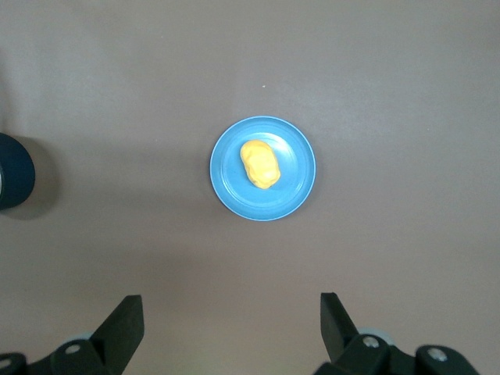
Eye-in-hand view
[INFO] lateral correction for the plate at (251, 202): 0.013 metres right
[INFO] the plate offset from fingertips along pointing direction: 0.429 metres
